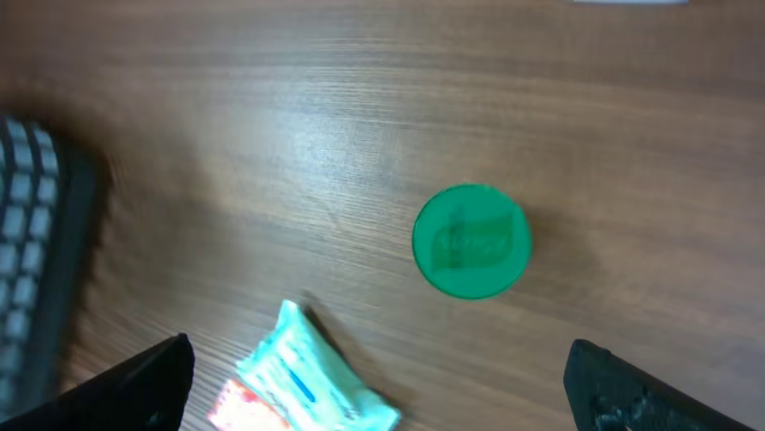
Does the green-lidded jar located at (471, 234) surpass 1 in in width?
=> Yes.
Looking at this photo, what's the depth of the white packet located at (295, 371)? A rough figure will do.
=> 12 in.
